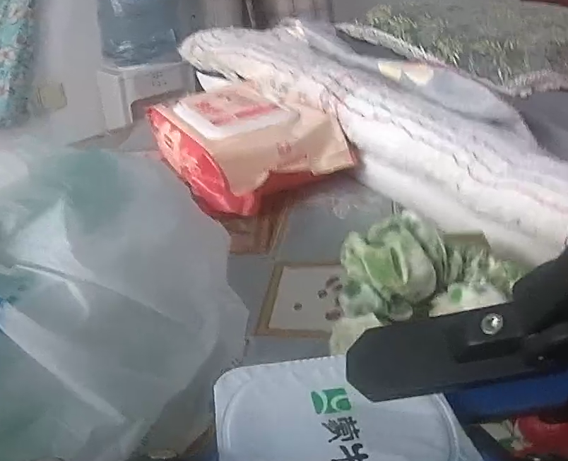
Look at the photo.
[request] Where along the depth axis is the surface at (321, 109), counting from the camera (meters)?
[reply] roughly 0.42 m
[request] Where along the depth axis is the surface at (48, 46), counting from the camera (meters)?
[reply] roughly 1.60 m
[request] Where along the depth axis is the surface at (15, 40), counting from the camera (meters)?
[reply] roughly 1.52 m
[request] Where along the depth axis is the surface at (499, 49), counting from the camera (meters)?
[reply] roughly 0.56 m
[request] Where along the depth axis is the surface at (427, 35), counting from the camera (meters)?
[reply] roughly 0.60 m
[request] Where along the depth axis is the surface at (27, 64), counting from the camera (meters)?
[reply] roughly 1.58 m
